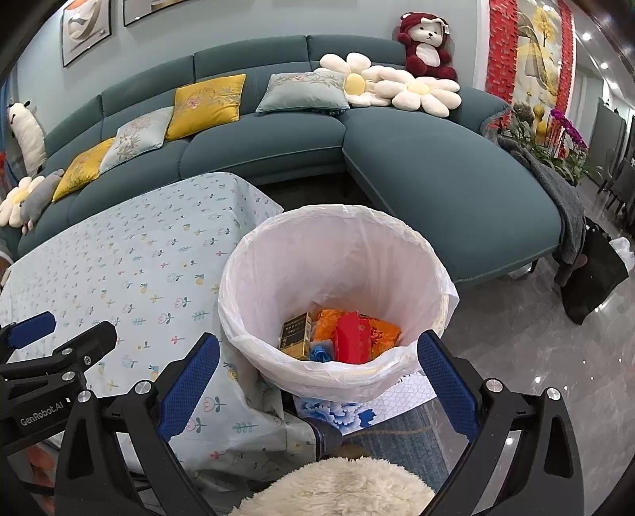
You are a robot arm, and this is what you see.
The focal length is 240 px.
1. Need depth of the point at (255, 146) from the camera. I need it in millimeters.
851
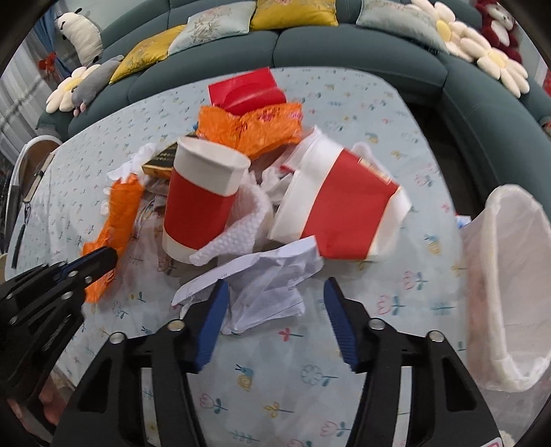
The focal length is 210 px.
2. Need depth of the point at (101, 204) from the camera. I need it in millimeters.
233
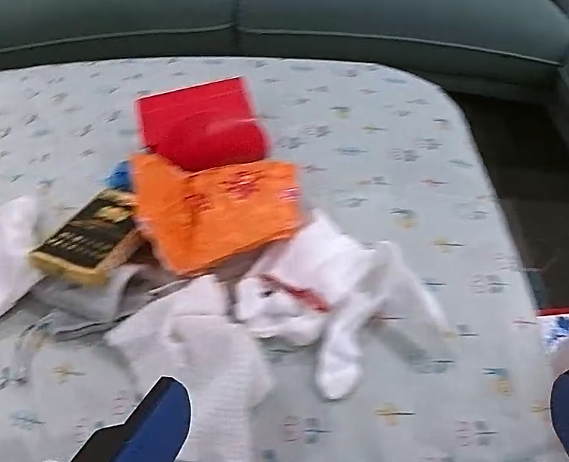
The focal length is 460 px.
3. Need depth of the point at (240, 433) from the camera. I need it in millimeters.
205
